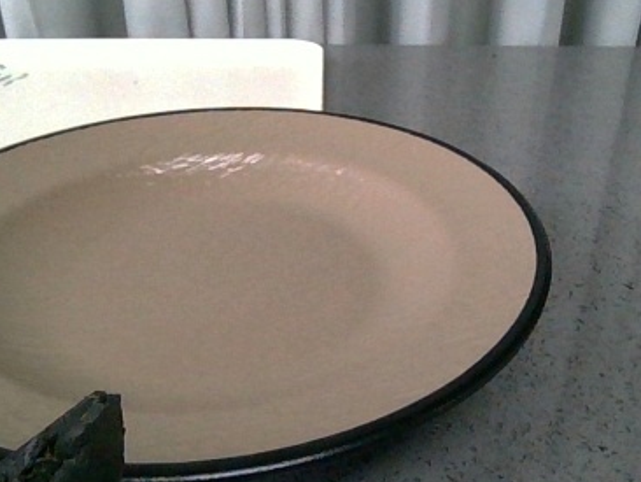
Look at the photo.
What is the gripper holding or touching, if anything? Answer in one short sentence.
Nothing can be seen held, but the dark tip at the lower left overlaps the plate's edge in view, so it may be touching it.
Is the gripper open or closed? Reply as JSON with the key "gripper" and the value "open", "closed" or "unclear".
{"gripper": "unclear"}
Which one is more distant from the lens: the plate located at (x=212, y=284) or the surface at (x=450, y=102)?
surface at (x=450, y=102)
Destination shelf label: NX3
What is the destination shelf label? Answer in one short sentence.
The destination shelf label is NX3.
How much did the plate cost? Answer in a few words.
Can't tell from the photo.
